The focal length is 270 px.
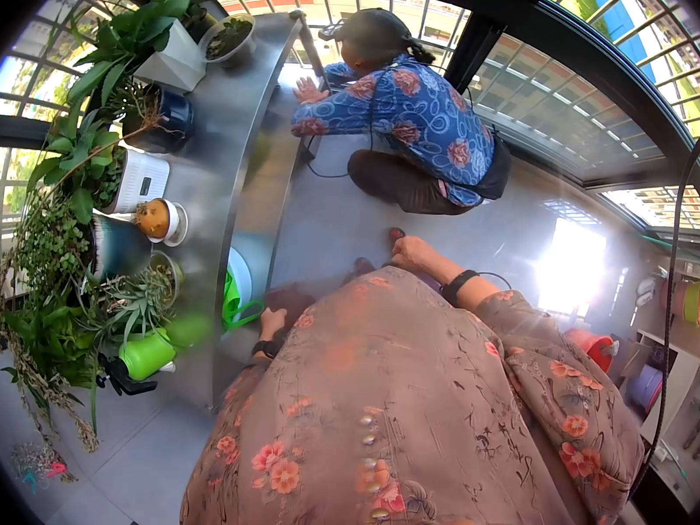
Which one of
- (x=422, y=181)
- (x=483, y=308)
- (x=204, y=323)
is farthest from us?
(x=422, y=181)

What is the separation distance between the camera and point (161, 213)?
497mm

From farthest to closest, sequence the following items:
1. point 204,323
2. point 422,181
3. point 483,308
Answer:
point 422,181
point 204,323
point 483,308

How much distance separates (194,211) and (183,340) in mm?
351

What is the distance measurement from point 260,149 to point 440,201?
68.5cm

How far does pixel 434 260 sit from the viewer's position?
0.490 metres

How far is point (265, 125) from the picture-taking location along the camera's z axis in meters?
0.870

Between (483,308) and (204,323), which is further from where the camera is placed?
(204,323)

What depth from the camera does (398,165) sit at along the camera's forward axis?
82.3 cm

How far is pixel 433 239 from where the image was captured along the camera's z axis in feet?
4.271

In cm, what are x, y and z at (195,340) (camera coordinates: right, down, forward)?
(-41.1, 20.3, 60.9)

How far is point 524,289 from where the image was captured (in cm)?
126.1

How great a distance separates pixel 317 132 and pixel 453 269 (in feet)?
1.609

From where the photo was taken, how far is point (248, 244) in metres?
1.079

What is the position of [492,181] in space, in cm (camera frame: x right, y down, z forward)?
(46.7, -27.0, 77.0)

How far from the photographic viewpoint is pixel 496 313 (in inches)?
13.32

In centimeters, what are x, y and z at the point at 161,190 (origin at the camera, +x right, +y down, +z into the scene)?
(-49.4, -18.7, 55.7)

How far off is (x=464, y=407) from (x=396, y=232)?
1.191m

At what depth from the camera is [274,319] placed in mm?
614

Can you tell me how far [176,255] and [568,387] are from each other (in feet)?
2.535

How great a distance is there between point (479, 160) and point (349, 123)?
425 millimetres

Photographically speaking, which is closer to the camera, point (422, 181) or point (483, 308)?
point (483, 308)
